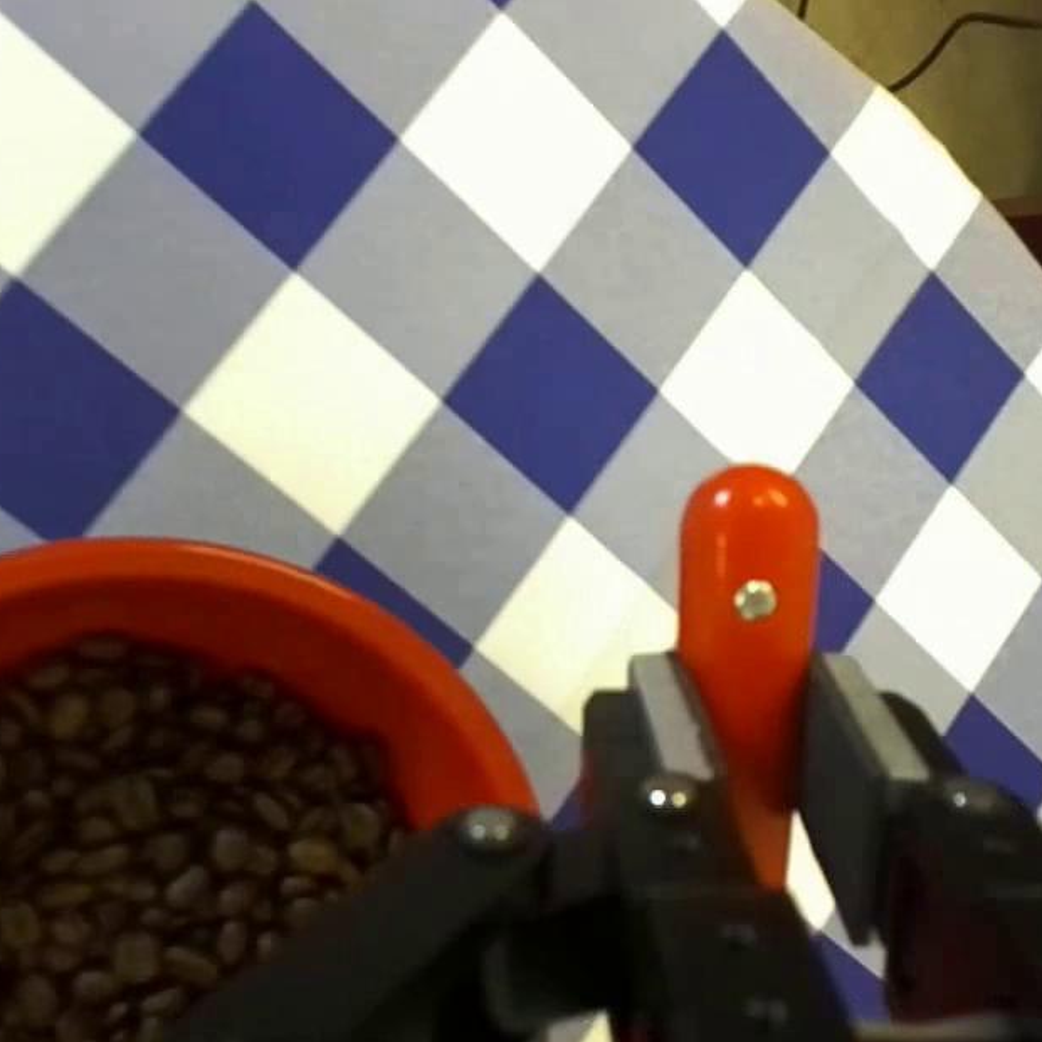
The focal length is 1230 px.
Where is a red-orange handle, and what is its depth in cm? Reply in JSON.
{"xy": [748, 553], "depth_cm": 16.1}
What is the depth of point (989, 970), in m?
0.108
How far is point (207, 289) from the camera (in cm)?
27.5
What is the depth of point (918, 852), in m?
0.127
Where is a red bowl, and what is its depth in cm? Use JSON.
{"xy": [210, 599], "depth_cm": 23.1}
